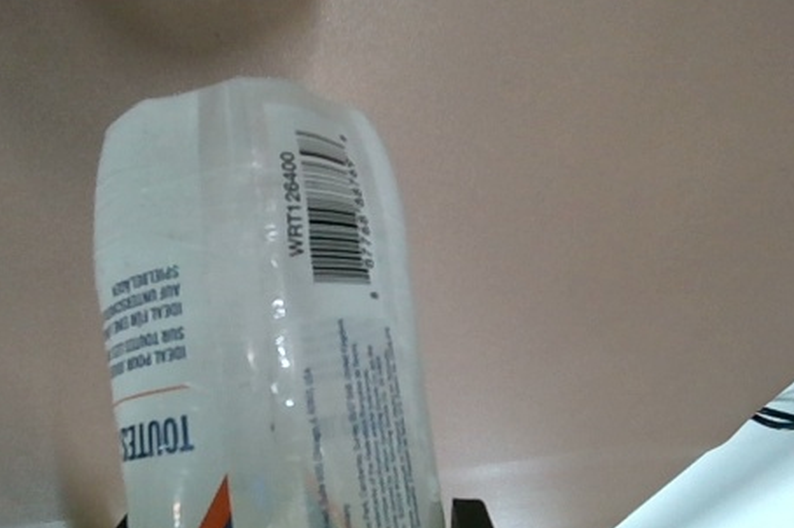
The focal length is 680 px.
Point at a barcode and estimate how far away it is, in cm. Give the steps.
Position in the image: (334, 200)
Edge pixels: (326, 138), (343, 282)
Size in the image = √((343 - 326)² + (282 - 138)²) = 145 px
Actual size ≈ 2.9 cm
Distance from the camera = focal length × actual size / size in the image = 680 × 2.9 / 145 = 13.6 cm
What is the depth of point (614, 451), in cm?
55.0
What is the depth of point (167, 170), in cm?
12.6
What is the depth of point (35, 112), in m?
0.21
